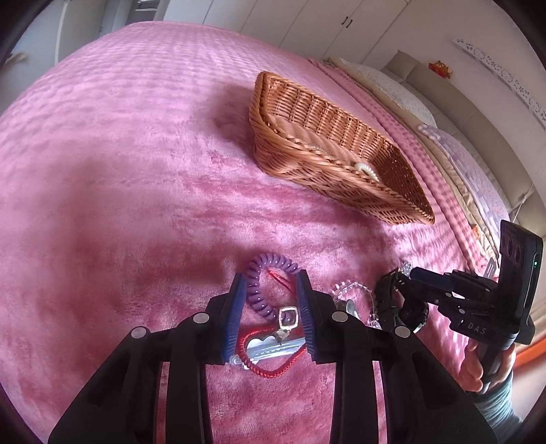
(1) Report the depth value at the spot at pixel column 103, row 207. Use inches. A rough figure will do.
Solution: It's roughly 4 in from the lens.
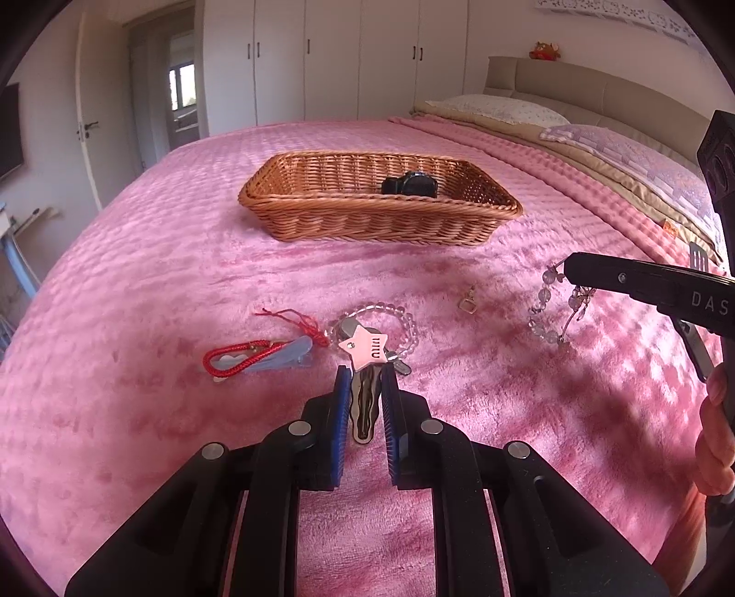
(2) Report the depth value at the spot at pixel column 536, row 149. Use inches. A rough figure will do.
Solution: It's roughly 30 in from the lens.
